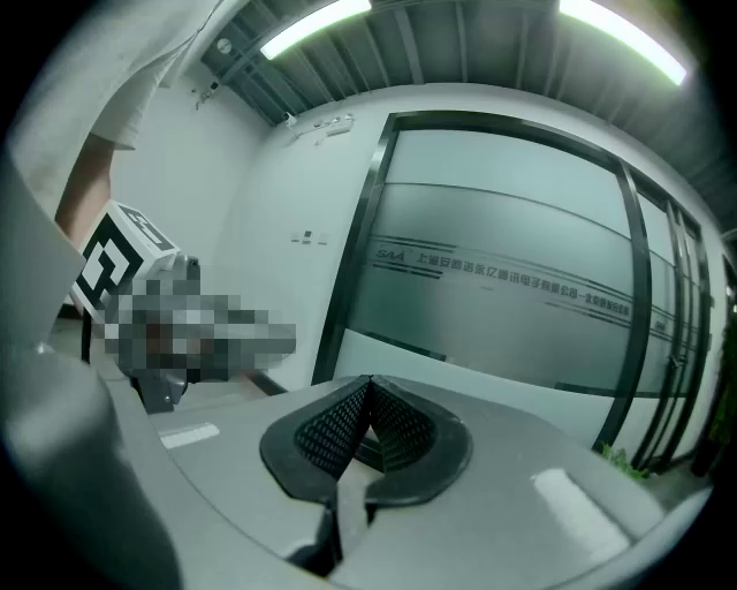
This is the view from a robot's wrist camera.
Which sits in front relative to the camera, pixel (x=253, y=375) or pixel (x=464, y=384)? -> pixel (x=464, y=384)
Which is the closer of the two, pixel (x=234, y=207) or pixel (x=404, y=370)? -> pixel (x=404, y=370)
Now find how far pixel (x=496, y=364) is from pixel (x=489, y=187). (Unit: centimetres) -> approximately 105.5 centimeters
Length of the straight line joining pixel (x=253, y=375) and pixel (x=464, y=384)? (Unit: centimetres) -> approximately 174.8 centimeters
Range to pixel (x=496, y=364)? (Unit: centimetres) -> approximately 78.9 centimeters
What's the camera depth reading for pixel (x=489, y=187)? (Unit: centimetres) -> approximately 85.6 centimeters
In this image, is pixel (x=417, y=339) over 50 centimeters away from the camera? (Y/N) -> Y
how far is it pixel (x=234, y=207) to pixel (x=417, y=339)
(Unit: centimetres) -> approximately 272.4 centimeters
